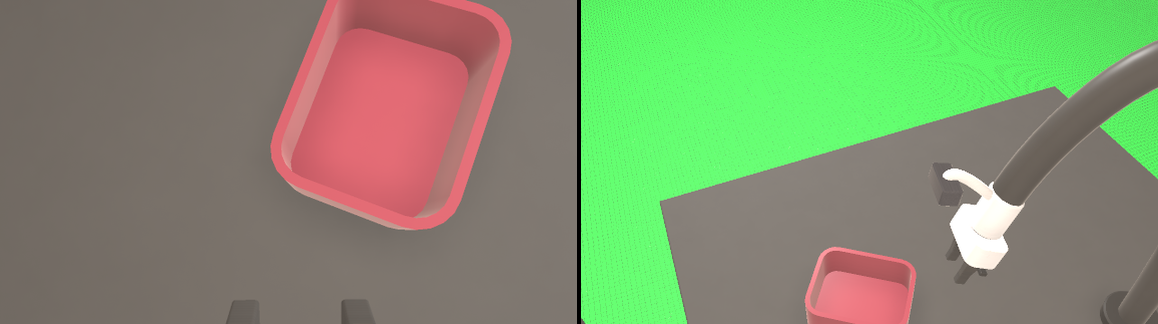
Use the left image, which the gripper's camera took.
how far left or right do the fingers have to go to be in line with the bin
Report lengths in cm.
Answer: right: 7.8 cm
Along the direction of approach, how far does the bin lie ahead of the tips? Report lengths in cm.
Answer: 19.2 cm
